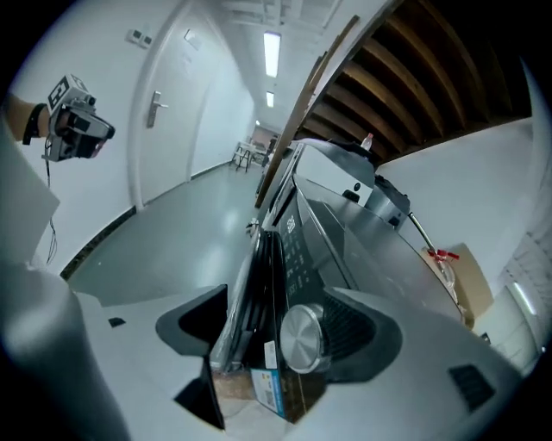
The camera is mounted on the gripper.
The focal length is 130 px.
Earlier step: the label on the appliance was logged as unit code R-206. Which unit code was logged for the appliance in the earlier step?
R-206
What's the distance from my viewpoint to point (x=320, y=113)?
106.1 cm
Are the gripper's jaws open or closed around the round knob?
Open
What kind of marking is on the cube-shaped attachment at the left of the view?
Black-and-white square marker pattern
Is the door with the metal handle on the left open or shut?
Shut
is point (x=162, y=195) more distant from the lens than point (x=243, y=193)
no
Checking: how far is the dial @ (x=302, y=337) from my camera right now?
8.7 cm
